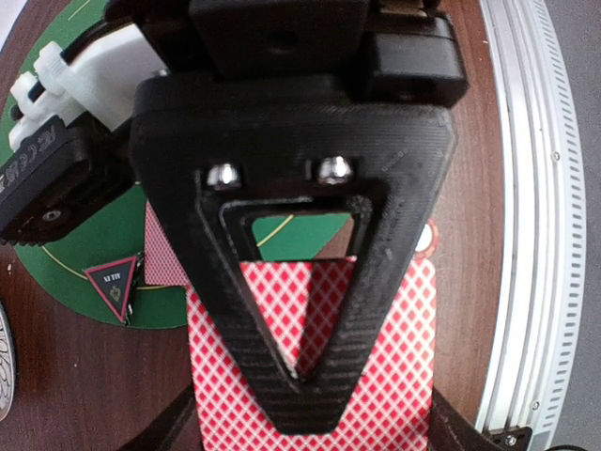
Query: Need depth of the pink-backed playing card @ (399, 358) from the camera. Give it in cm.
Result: Approx. 7.3 centimetres
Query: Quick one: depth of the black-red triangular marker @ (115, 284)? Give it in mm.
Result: Approx. 240 millimetres
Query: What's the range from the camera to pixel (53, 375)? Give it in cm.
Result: Approx. 24.1 centimetres
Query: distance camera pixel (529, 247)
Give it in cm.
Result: Approx. 26.6 centimetres
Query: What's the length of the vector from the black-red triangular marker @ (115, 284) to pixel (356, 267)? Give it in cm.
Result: Approx. 25.4 centimetres
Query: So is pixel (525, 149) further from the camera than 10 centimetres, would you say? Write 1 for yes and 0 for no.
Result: 1
